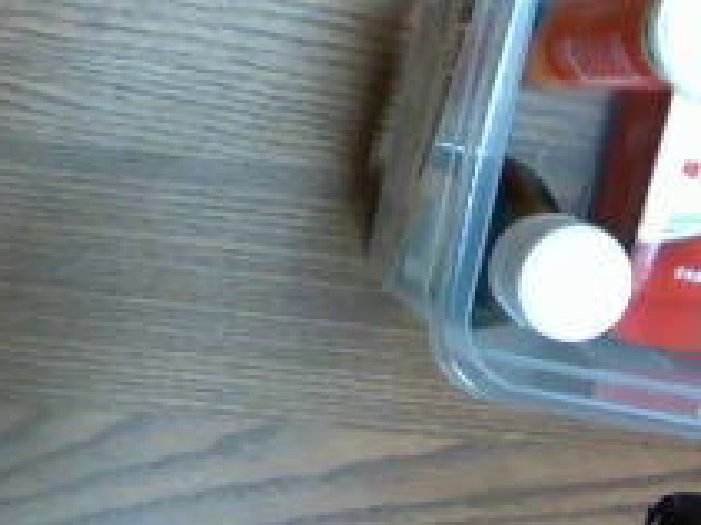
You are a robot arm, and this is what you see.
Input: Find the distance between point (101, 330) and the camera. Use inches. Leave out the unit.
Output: 14.5
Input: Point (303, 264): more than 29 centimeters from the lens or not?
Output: yes
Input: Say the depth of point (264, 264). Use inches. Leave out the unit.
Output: 15.0
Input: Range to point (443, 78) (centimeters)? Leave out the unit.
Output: 35.2
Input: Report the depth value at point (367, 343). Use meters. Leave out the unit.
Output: 0.398
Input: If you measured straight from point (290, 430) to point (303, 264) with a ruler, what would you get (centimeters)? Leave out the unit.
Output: 6.0
